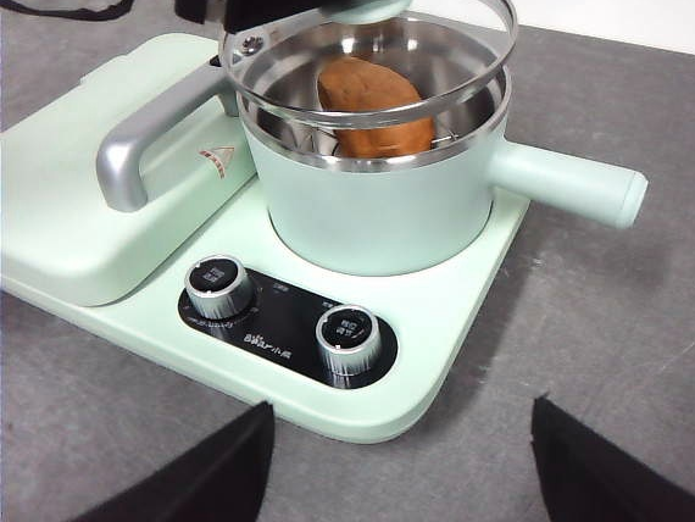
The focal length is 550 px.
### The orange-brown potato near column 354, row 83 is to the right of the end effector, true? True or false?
false

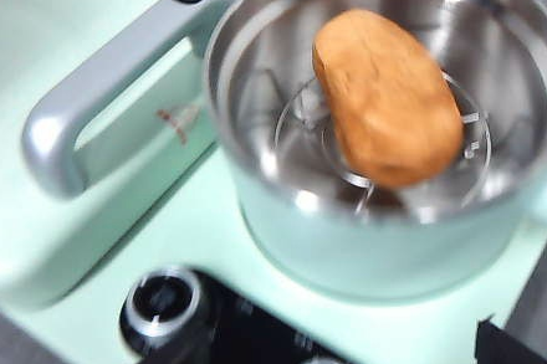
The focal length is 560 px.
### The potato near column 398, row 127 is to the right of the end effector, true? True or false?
true

